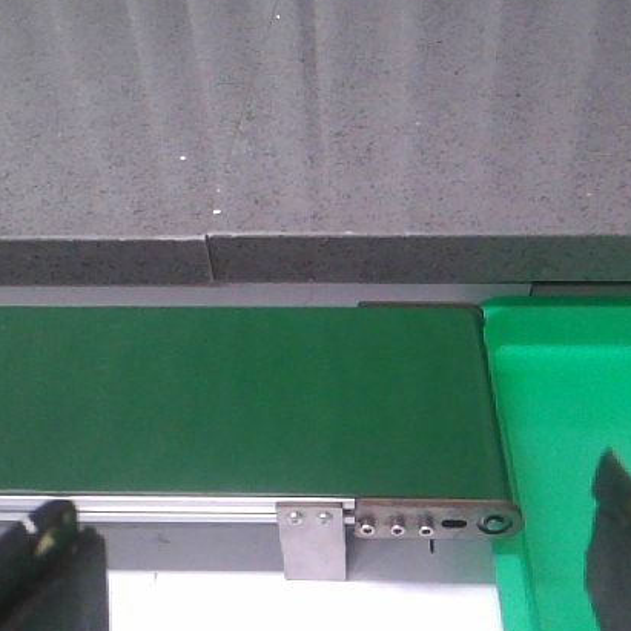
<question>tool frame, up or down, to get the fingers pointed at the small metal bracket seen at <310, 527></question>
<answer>down</answer>
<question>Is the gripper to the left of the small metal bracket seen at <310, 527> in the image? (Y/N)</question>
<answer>N</answer>
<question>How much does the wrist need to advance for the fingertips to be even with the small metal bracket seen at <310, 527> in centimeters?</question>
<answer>22.7cm</answer>
